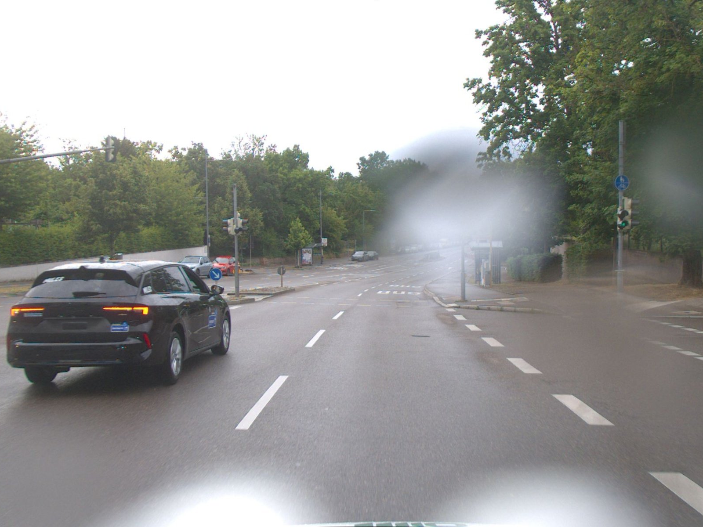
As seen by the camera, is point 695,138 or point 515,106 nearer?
point 695,138

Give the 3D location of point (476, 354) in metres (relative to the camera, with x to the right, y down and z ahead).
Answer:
(2.05, 1.42, 11.60)

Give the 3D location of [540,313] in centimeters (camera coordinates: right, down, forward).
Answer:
(548, 138, 2044)

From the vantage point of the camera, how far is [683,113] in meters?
21.6

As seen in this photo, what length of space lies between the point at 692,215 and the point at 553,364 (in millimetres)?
14698

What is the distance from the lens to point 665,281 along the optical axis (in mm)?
27161

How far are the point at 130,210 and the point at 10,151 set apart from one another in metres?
10.9

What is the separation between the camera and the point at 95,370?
6.76 meters

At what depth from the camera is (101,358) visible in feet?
22.2

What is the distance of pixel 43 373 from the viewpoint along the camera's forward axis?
6.76 metres

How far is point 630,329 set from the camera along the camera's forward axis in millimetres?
15651

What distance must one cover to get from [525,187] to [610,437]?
105ft

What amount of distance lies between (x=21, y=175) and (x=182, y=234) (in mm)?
26187

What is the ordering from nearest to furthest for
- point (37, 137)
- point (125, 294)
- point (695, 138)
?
point (125, 294) < point (695, 138) < point (37, 137)

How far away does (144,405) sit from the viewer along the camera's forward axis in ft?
24.7

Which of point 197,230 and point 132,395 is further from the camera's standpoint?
point 197,230

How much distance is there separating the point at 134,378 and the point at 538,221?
38.5 meters

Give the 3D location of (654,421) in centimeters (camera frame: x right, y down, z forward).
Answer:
(296, 147, 683)

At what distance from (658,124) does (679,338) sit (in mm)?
12219

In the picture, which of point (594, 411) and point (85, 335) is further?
point (594, 411)

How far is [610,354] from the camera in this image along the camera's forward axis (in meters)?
11.8

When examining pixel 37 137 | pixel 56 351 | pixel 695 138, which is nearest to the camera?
pixel 56 351

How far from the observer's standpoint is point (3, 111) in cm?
4392
